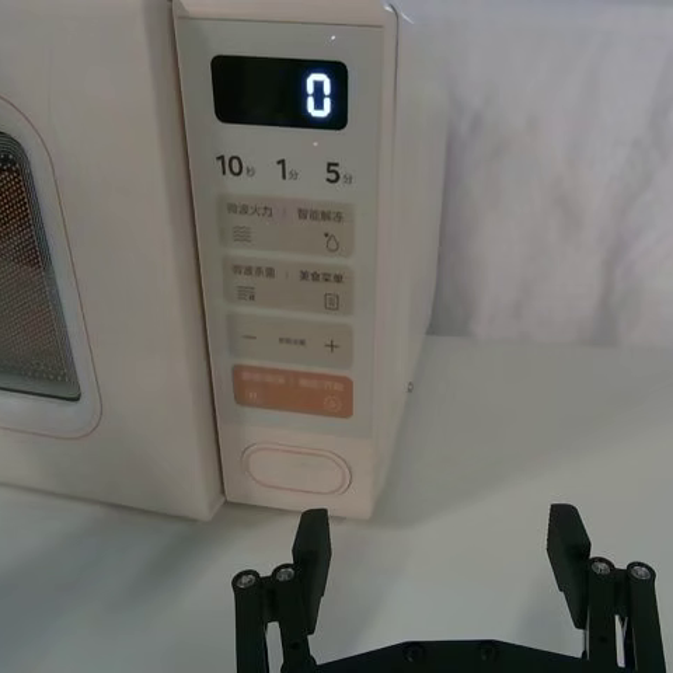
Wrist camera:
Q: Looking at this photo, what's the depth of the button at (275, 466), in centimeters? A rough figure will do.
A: The camera is 28 cm from the button at (275, 466).
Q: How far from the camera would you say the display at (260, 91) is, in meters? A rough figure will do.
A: That's 0.21 m.
